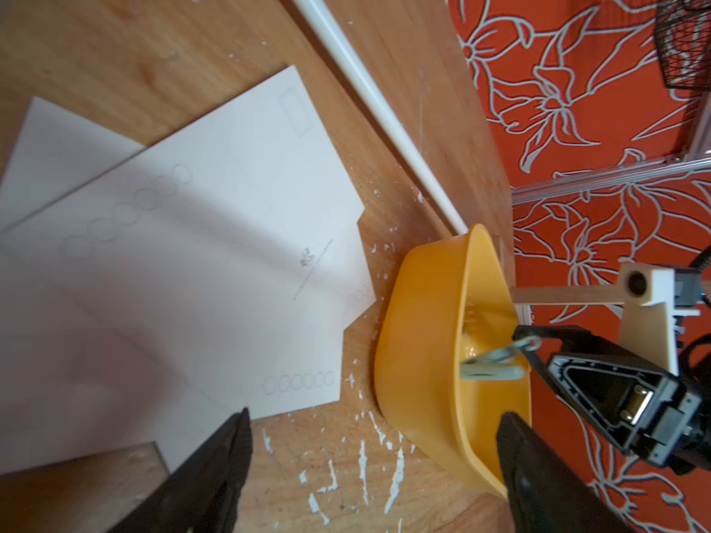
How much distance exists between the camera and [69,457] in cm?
9.0

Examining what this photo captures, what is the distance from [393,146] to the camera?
0.257 metres

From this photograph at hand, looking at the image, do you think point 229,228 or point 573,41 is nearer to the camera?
point 229,228

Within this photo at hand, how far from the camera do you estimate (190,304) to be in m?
0.117

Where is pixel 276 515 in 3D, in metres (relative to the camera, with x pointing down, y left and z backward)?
(0.103, 0.035, -0.138)

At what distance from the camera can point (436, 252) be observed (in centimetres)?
22.0

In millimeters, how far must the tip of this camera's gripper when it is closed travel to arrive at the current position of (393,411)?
99

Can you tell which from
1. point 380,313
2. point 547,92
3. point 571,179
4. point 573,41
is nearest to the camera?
point 380,313

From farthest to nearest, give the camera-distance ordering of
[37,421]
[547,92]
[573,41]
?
1. [547,92]
2. [573,41]
3. [37,421]

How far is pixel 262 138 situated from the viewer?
0.486 feet

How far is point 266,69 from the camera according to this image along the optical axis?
15.6cm

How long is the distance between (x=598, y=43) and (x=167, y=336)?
736 millimetres

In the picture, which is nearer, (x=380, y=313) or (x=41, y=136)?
(x=41, y=136)

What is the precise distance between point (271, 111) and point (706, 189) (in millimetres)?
971

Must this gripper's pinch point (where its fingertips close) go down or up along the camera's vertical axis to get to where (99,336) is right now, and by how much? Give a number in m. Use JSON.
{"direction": "up", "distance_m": 0.028}

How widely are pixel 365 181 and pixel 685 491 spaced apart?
0.797 meters

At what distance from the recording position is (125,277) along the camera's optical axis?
0.337 ft

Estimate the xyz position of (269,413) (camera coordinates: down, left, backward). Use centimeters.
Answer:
(6.2, 3.8, -14.0)

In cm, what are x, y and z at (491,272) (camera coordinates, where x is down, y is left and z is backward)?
(0.5, -12.9, -27.4)

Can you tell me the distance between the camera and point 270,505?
0.447ft

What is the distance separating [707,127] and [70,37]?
0.957 meters

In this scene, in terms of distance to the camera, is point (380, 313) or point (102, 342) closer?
point (102, 342)

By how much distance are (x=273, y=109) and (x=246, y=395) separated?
5.05 inches

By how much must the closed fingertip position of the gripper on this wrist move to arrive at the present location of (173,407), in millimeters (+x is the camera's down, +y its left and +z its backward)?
(-2, 70, -14)

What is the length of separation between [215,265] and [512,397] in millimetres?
352

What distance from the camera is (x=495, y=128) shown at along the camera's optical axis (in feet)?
2.204

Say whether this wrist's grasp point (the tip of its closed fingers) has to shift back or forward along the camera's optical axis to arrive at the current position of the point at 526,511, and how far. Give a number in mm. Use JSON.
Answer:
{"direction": "back", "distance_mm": 17}
